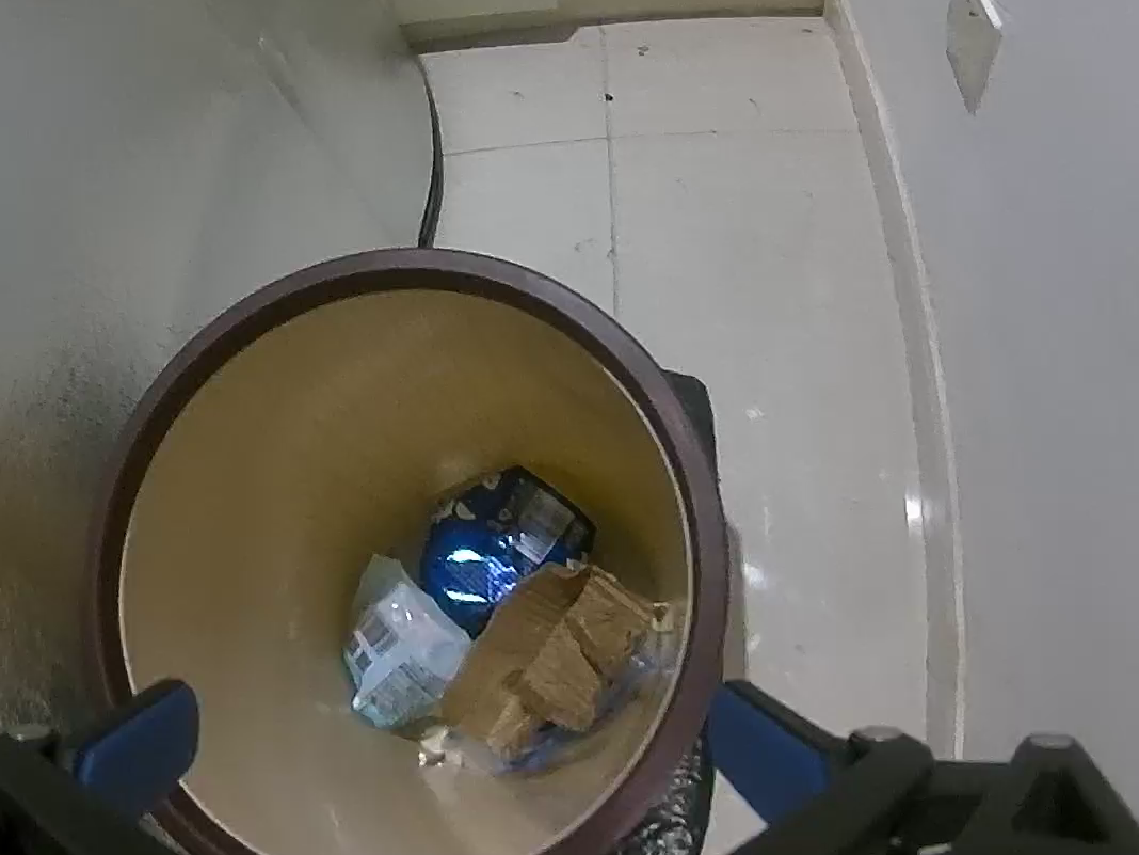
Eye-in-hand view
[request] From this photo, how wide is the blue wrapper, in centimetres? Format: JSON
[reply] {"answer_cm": 6.9}
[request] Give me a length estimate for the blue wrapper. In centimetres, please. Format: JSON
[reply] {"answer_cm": 9.8}
